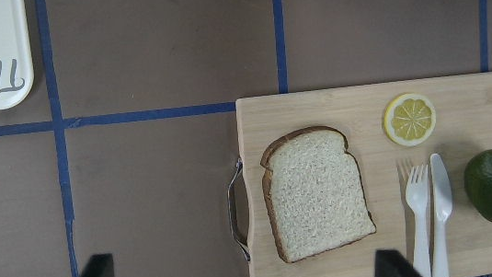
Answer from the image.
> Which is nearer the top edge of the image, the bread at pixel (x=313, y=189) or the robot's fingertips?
the bread at pixel (x=313, y=189)
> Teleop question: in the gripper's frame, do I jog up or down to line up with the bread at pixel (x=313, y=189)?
down
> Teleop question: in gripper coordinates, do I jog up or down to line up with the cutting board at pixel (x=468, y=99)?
up
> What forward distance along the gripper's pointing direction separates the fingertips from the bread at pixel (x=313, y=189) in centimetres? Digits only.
29.6
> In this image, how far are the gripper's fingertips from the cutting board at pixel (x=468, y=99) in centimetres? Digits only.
42.1
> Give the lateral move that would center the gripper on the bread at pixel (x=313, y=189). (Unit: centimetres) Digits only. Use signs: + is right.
+9.8
